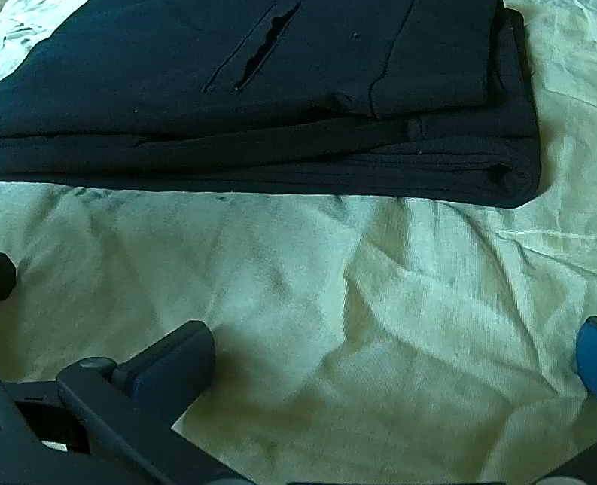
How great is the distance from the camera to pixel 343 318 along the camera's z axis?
15.5cm

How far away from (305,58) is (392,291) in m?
0.120

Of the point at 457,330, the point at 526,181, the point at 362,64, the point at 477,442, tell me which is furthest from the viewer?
the point at 362,64

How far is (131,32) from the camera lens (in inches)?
11.00

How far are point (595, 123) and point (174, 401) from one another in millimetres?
196

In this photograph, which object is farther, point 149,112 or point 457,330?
point 149,112

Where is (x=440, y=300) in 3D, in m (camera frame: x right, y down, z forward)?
(0.040, 0.017, 0.155)

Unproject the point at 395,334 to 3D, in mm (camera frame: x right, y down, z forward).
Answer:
(26, 25, 149)

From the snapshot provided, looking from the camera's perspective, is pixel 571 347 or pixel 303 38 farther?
pixel 303 38

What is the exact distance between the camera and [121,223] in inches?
7.77

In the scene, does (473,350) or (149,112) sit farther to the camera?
(149,112)

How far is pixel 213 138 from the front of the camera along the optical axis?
0.642 feet

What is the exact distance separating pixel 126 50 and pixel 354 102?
5.58 inches

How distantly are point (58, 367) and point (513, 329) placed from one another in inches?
5.15

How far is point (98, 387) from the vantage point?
8.6 centimetres

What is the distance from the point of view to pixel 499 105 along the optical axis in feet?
0.626

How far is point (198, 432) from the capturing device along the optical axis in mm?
134

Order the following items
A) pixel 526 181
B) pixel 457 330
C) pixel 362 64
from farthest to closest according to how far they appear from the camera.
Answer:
pixel 362 64 → pixel 526 181 → pixel 457 330

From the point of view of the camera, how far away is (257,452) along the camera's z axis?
0.128m

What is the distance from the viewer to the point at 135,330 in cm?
16.1

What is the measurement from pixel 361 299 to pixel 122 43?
0.198 meters

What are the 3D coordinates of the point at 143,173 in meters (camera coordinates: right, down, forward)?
(-0.060, -0.025, 0.208)

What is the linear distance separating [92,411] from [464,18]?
9.34 inches
